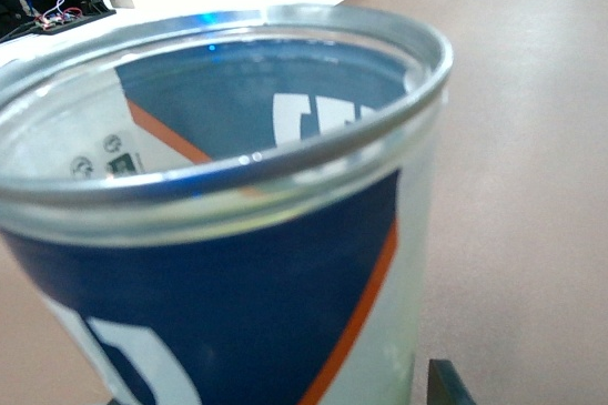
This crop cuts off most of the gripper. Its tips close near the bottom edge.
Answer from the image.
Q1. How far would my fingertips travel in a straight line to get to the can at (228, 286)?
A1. 3.7 in

